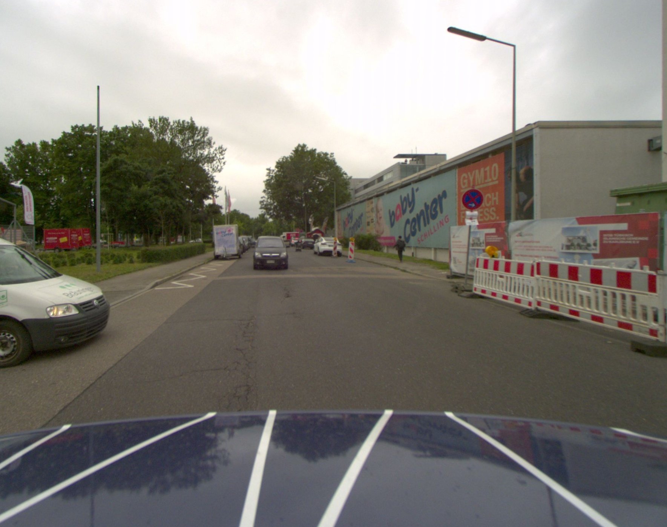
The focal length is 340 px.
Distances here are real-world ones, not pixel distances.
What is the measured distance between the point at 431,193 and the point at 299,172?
44.7m

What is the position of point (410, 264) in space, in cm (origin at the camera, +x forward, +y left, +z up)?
(2092, -416, -2)

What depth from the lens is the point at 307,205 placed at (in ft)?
237

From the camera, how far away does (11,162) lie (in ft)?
194

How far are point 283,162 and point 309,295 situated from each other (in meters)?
66.2

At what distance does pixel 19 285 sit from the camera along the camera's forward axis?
15.3ft

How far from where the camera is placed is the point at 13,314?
3.84 m

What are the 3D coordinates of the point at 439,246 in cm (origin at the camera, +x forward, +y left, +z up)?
(2992, -827, 148)

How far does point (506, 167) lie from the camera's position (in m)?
22.1

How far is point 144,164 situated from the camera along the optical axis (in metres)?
38.4

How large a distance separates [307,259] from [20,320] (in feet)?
69.8

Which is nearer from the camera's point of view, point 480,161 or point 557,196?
point 557,196

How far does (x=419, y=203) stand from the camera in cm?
3304

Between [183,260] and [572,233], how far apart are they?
2174 centimetres

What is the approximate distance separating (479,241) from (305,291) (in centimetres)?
603

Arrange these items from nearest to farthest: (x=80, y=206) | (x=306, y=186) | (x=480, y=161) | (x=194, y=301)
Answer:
(x=194, y=301), (x=480, y=161), (x=80, y=206), (x=306, y=186)

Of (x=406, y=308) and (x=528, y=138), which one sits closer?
(x=406, y=308)

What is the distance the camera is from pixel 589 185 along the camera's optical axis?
64.8 ft

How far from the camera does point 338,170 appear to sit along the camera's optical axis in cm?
7404

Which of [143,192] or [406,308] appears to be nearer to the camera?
[406,308]

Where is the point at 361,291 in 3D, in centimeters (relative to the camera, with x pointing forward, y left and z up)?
(1066, -73, -80)

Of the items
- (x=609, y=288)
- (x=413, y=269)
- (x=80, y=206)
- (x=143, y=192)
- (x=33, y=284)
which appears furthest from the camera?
(x=80, y=206)

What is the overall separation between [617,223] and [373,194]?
125ft
